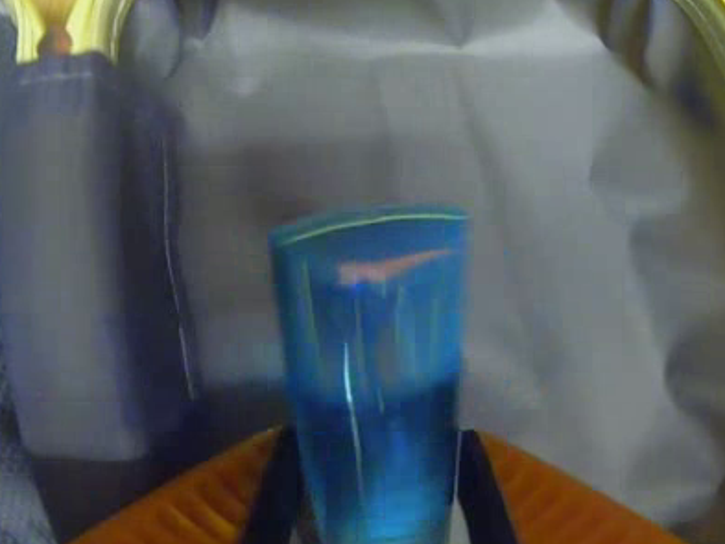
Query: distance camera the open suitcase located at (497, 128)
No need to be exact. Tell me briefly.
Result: About 22 centimeters from the camera.
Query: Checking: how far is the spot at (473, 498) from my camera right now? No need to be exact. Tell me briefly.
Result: Roughly 12 centimeters.
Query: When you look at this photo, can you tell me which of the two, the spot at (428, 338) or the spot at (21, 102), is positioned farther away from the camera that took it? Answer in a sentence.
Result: The spot at (21, 102) is deeper.
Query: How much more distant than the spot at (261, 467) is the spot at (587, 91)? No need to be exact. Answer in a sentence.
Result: The spot at (587, 91) is farther by 9 centimeters.
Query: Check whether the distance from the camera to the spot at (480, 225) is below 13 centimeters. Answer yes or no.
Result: No
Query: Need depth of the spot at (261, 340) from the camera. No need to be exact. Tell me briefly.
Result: Close to 19 centimeters.
